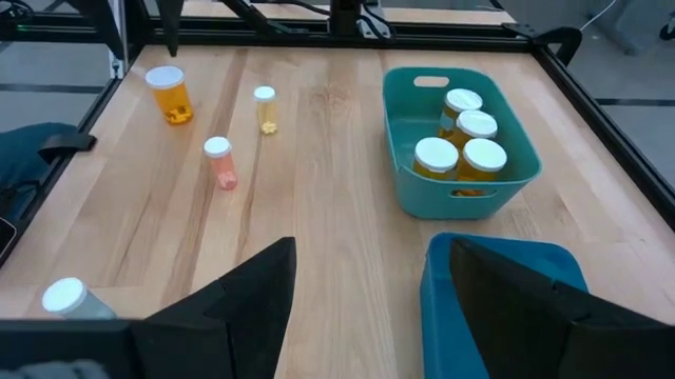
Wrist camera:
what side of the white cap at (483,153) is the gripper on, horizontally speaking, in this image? left
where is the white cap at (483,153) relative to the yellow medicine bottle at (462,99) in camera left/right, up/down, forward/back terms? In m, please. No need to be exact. right: 0.00 metres; down: 0.07 metres; back: 0.06 metres
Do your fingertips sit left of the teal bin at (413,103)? yep
